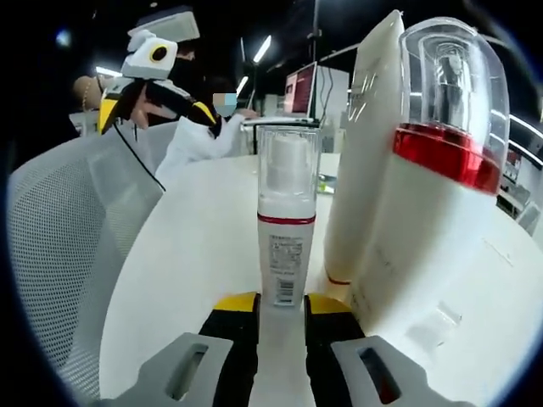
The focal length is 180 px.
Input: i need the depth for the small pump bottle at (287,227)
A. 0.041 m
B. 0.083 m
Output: B. 0.083 m
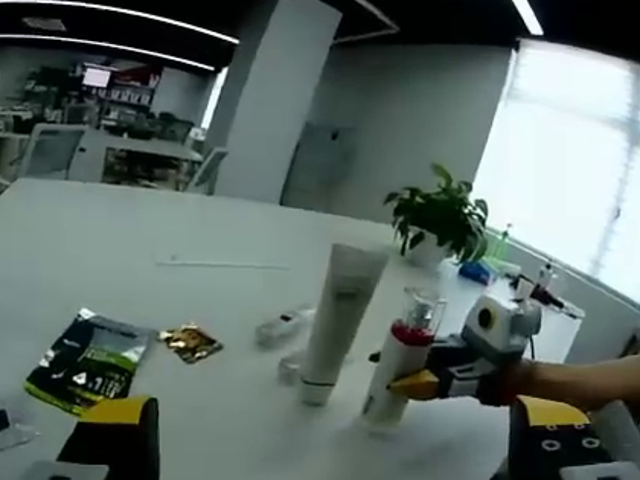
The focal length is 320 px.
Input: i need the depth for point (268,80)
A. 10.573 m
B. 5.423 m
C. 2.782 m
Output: C. 2.782 m
